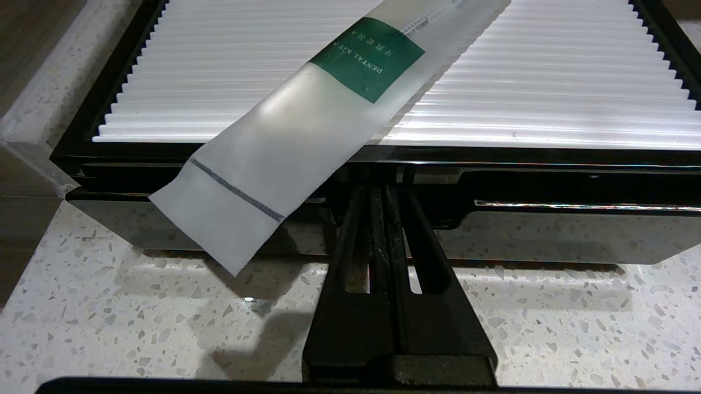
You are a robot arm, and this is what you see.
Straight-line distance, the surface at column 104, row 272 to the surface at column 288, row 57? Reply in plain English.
Between the surface at column 104, row 272 and the surface at column 288, row 57, the distance is 12.5 cm.
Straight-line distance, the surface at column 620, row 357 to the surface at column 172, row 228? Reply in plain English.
Between the surface at column 620, row 357 and the surface at column 172, row 228, the distance is 17.8 cm.
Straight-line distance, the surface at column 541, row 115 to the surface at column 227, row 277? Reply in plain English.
Between the surface at column 541, row 115 and the surface at column 227, row 277, the distance is 13.7 cm.
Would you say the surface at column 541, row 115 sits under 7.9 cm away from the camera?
no
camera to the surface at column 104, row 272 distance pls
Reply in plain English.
In camera coordinates, the surface at column 104, row 272 has a depth of 15.8 cm.
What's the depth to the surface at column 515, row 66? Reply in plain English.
From the viewpoint of this photo, the surface at column 515, row 66 is 12.3 cm away.
